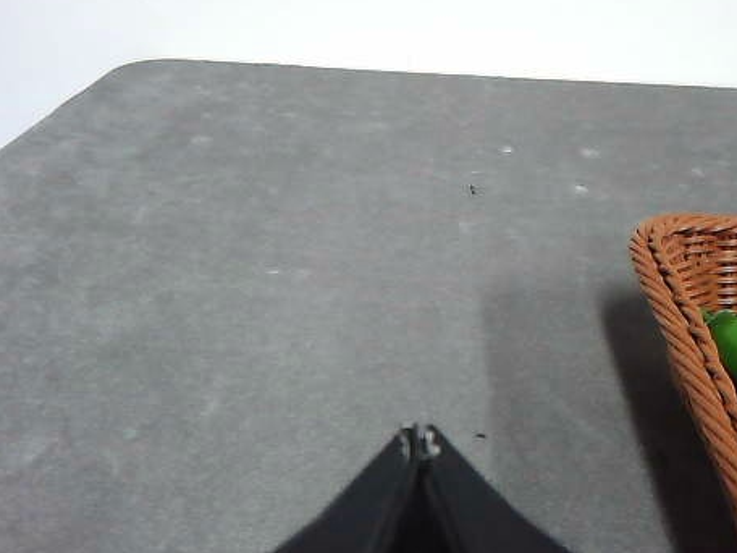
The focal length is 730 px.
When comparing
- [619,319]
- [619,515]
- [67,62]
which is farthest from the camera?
[67,62]

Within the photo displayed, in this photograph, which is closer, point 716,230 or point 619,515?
point 619,515

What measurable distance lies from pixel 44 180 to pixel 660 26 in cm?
55.7

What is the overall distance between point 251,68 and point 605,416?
1.792 ft

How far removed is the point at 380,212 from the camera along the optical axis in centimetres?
47.1

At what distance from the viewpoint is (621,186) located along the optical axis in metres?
0.514

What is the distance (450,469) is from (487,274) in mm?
306

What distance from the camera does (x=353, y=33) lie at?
2.370ft

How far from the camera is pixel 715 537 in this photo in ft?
0.834

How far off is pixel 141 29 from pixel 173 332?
479mm

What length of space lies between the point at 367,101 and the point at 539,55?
188mm

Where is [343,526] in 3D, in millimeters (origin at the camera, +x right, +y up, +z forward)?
(-3, -31, 92)

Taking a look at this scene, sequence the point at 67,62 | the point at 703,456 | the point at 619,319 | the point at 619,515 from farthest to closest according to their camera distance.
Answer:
the point at 67,62 → the point at 619,319 → the point at 703,456 → the point at 619,515

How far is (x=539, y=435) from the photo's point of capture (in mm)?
298

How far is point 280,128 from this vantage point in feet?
1.950

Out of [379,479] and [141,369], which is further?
[141,369]

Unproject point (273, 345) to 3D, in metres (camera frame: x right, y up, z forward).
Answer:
(-0.044, -0.033, 0.349)

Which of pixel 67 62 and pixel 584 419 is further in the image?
pixel 67 62

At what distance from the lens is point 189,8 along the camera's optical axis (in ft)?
2.372

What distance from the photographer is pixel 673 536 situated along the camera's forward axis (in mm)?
254

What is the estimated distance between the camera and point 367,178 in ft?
1.692

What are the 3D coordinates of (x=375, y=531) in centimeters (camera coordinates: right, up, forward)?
(0.1, -3.2, 9.0)

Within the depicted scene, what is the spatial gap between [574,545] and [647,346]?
5.23 inches
